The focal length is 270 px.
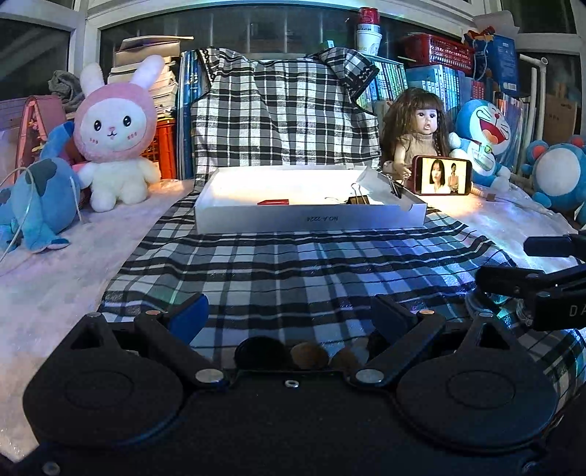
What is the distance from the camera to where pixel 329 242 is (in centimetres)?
30.1

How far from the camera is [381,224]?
0.336 m

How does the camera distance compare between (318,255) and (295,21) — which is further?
(295,21)

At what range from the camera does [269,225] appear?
32.1 centimetres

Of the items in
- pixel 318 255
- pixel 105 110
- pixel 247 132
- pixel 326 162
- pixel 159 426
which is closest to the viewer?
pixel 159 426

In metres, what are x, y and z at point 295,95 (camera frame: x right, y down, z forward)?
(0.008, -0.285, 0.528)

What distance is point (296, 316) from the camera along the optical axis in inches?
7.82

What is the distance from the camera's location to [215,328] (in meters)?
0.184

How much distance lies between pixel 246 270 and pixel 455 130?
674 millimetres

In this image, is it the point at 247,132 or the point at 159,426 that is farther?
the point at 247,132

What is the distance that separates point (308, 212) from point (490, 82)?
0.791 metres

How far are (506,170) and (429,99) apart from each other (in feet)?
1.003

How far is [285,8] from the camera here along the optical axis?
2.226 ft

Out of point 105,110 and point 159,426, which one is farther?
point 105,110

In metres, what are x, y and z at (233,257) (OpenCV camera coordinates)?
(-0.057, 0.028, 0.270)

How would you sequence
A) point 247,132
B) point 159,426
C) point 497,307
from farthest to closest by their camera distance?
point 247,132 → point 497,307 → point 159,426

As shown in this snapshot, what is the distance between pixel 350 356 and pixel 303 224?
0.196m

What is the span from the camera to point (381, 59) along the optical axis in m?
0.597

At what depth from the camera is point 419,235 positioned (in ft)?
1.062

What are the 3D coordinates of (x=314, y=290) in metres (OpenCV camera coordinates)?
(0.019, 0.050, 0.225)

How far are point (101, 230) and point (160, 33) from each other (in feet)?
2.449

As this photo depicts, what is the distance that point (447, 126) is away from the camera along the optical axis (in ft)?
1.733

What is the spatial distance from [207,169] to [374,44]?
0.596 m
